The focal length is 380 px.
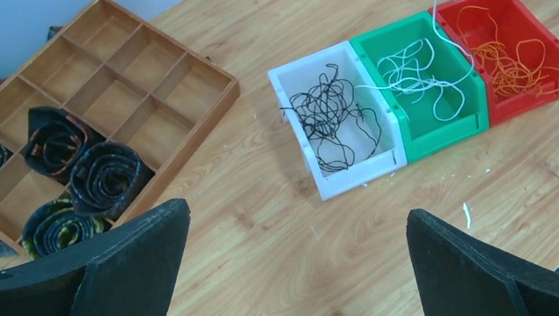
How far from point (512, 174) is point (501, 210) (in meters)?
0.06

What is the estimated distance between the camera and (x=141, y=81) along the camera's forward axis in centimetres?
59.7

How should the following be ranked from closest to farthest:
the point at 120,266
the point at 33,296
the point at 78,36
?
the point at 33,296, the point at 120,266, the point at 78,36

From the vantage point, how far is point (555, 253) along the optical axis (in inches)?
17.19

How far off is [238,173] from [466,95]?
0.33 meters

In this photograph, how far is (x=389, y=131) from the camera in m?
0.47

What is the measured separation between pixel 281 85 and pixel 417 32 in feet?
0.69

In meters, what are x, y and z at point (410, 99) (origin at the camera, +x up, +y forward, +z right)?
(0.086, 0.544, 0.191)

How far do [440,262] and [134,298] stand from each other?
3.47 inches

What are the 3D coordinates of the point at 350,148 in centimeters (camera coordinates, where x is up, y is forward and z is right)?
(1.3, 52.8, 10.0)

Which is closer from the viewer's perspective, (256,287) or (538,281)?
(538,281)

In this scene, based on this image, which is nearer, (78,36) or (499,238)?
(499,238)

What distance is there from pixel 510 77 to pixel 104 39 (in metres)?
0.61

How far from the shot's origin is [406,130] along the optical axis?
46.3cm

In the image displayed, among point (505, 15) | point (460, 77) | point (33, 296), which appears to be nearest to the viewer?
point (33, 296)

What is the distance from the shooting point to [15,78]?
54.2 centimetres

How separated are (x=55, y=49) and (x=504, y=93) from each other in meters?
0.65

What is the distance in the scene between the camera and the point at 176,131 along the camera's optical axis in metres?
0.57

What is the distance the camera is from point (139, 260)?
0.354ft

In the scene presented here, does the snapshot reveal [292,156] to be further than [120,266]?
Yes

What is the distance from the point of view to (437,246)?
0.368 ft

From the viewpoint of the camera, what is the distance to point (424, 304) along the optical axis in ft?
0.41

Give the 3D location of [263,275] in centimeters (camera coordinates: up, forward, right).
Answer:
(-14.8, 47.6, -1.9)
